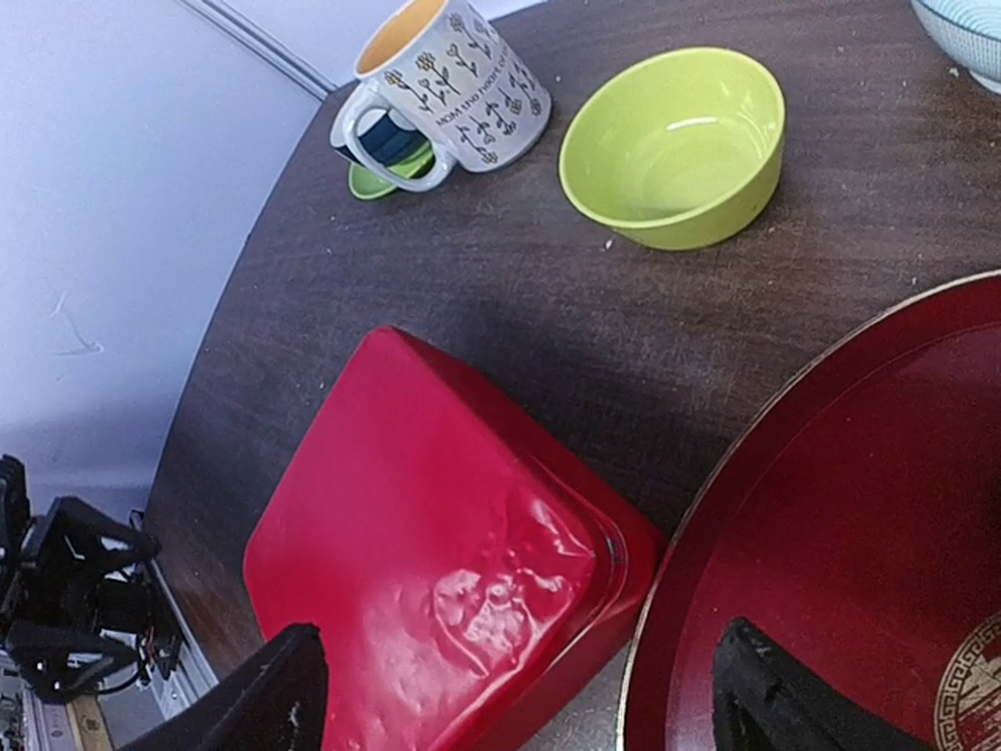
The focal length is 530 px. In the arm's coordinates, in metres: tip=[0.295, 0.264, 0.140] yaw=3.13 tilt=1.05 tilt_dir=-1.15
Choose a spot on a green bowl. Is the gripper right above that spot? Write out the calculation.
Green bowl: pixel (673, 152)
Where the gripper would land: (704, 631)
Gap right in the image ≈ 0.032 m (measured parallel to the ground, though from here the point appears left of the landing spot)
Gap up in the image ≈ 0.229 m
Image right, in the arm's axes = (cos(yaw), sin(yaw)) = (cos(3.13), sin(3.13)) = (-1.000, 0.012)
Image up, in the arm's axes = (-sin(yaw), cos(yaw)) = (-0.012, -1.000)
Move = gap right × image right + gap up × image up = 0.032 × (-1.000, 0.012) + 0.229 × (-0.012, -1.000) = (-0.035, -0.229) m
Goal = tip + move = (0.295, 0.264) + (-0.035, -0.229) = (0.260, 0.035) m
Distance to move = √((-0.035)² + (-0.229)²) = 0.232 m
Lined up (within 0.02 m)? 0.232 ≥ 0.02, so no
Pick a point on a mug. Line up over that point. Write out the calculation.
Mug: pixel (435, 66)
Where the gripper would land: (704, 631)
Gap right in the image ≈ -0.065 m
Gap up in the image ≈ 0.298 m
Image right, in the arm's axes = (cos(yaw), sin(yaw)) = (cos(3.13), sin(3.13)) = (-1.000, 0.012)
Image up, in the arm's axes = (-sin(yaw), cos(yaw)) = (-0.012, -1.000)
Move = gap right × image right + gap up × image up = -0.065 × (-1.000, 0.012) + 0.298 × (-0.012, -1.000) = (0.061, -0.299) m
Goal = tip + move = (0.295, 0.264) + (0.061, -0.299) = (0.356, -0.035) m
Distance to move = √(0.061² + (-0.299)²) = 0.305 m
Lined up to begin with (within 0.02 m)? 0.305 ≥ 0.02, so no
